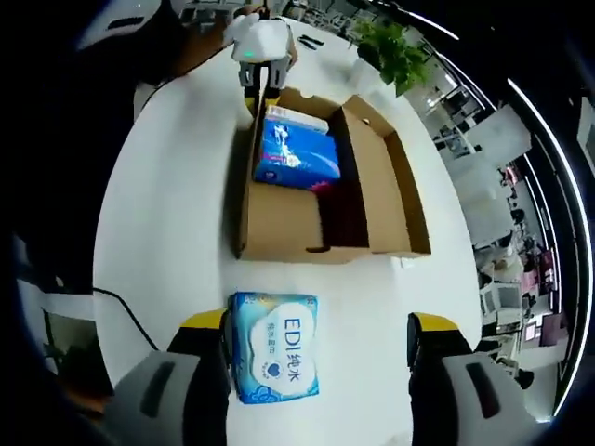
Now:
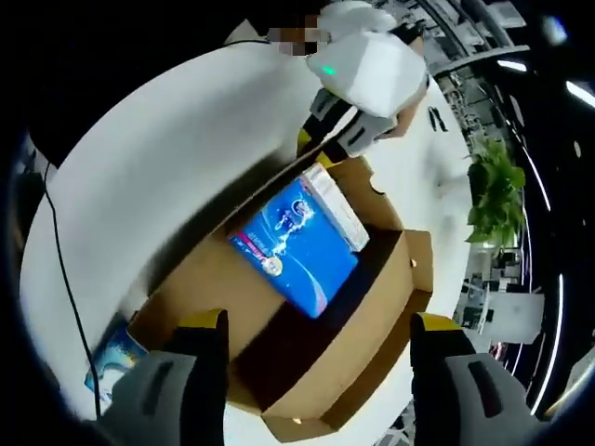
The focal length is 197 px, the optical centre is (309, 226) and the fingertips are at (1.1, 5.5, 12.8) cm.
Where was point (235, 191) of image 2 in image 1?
[239, 150]
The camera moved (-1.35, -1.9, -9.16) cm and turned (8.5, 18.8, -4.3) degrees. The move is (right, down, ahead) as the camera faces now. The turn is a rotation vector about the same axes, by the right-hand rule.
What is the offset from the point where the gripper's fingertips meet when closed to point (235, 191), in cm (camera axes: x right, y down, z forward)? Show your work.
Same point in image 1: (239, 150)
Lens distortion: small
Without the rotation = (239, 150) rotated by (-8.5, -18.8, 4.3) degrees = (166, 163)
Disparity in x = 166 - 235 = -69 px
Pixels from centre = 166 - 309 = -143 px
Depth = (focal length * move right - pixels from centre * move ahead) / disparity = (197 * (-1.35) - (-143) * (-9.16)) / (-69) = (-265.95 - 1309.88) / (-69) = -1575.83 / (-69) = 22.8 cm
Right of the camera: about -9.1 cm
Down from the camera: about -4.3 cm
From the fingertips = (right, down, depth) - fingertips = (-9.1, -4.3, 22.8) - (1.1, 5.5, 12.8) = (-10.2, -9.8, 10.0) cm
Between the fingers? no
